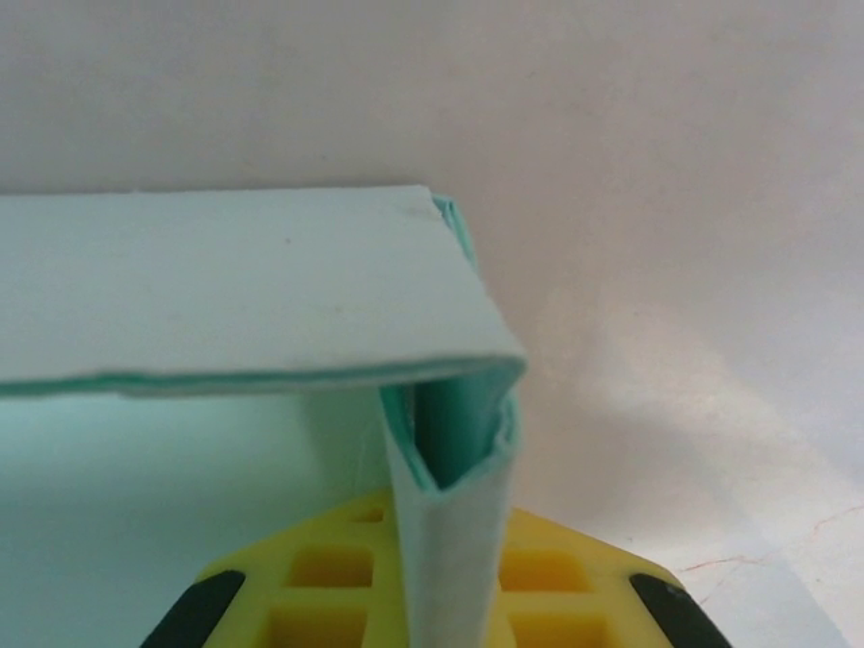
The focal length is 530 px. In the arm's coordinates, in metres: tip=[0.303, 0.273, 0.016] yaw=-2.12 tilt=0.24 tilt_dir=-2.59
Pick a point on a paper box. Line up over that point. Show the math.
Paper box: at (230, 284)
Going straight down, the gripper lands at: (434, 502)
Error right in the image ≈ -0.023 m
Error up in the image ≈ 0.056 m
Image right, in the arm's axes = (cos(yaw), sin(yaw)) = (cos(-2.12), sin(-2.12)) = (-0.522, -0.853)
Image up, in the arm's axes = (-sin(yaw), cos(yaw)) = (0.853, -0.522)
Move = error right × image right + error up × image up = -0.023 × (-0.522, -0.853) + 0.056 × (0.853, -0.522) = (0.060, -0.010) m
New position = tip + move = (0.303, 0.273) + (0.060, -0.010) = (0.363, 0.263) m
Distance to move = √(0.060² + (-0.010)²) = 0.061 m
Already lined up (within 0.02 m)? 0.061 ≥ 0.02, so no
